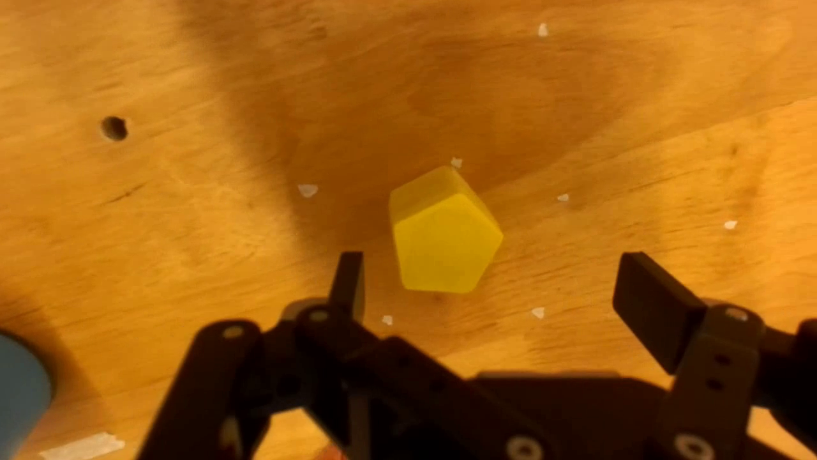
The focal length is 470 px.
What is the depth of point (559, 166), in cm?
19.7
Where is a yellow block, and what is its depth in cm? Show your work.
Position in the image: (447, 246)
Edge pixels: (435, 168), (458, 293)
Size in pixels = √((458 − 435)² + (293 − 168)²) = 127 px
Real size ≈ 5.1 cm
Distance = focal length × real size / size in pixels = 470 × 5.1 / 127 = 18.9 cm
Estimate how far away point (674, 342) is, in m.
0.128
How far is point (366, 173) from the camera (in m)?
0.193
